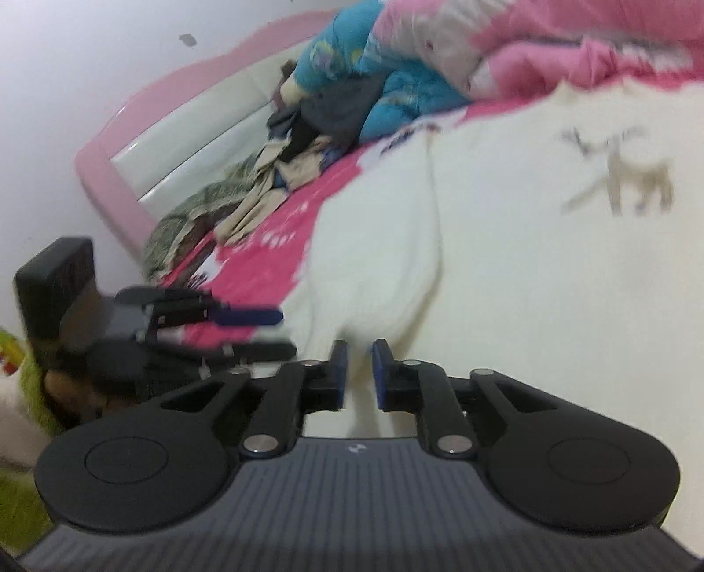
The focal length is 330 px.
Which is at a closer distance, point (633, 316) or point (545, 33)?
point (633, 316)

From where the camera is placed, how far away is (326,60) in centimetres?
75.1

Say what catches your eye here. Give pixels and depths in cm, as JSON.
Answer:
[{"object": "glossy pink-and-cream padded headboard", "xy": [176, 132], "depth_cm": 92.8}]

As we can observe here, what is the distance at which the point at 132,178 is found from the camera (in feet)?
2.86

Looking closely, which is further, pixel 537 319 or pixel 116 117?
pixel 116 117

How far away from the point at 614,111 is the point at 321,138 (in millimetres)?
568

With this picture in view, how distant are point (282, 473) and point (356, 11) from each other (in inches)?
35.23

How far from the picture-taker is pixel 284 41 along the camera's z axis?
1.14 meters

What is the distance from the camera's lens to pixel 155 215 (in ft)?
3.05

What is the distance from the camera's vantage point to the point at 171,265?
704 mm

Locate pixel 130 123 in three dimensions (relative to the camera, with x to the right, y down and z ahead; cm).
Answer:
(-78.6, -52.7, 84.4)

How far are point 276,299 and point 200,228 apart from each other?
21.10 inches

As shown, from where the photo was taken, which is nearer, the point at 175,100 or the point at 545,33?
the point at 545,33

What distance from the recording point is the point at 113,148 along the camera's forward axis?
822mm

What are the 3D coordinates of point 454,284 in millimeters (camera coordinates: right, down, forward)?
(62, 5, 206)

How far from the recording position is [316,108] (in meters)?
0.67

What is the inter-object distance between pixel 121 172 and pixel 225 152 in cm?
38.3

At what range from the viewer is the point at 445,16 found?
0.41 m
